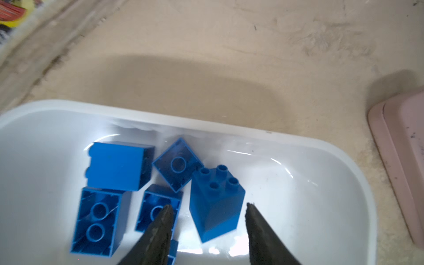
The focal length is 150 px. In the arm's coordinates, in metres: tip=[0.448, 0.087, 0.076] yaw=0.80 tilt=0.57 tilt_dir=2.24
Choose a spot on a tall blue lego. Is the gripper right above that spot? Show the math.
Tall blue lego: pixel (216, 202)
Spot straight below the gripper: (209, 214)
Error right in the image: about 0.005 m
Error up in the image: about 0.008 m
Image right, in the arm's axes = (cos(yaw), sin(yaw)) = (cos(0.80), sin(0.80)) = (0.697, 0.717)
Image up, in the arm's axes = (-sin(yaw), cos(yaw)) = (-0.717, 0.697)
Move = error right * image right + error up * image up = 0.005 * (0.697, 0.717) + 0.008 * (-0.717, 0.697) = (-0.002, 0.009) m
Target = tip + move = (0.448, 0.087) + (-0.002, 0.009) = (0.446, 0.096) m
Length of the move = sqrt((-0.002)^2 + 0.009^2) = 0.009 m
Lined up (within 0.02 m)? 0.009 < 0.02, so yes
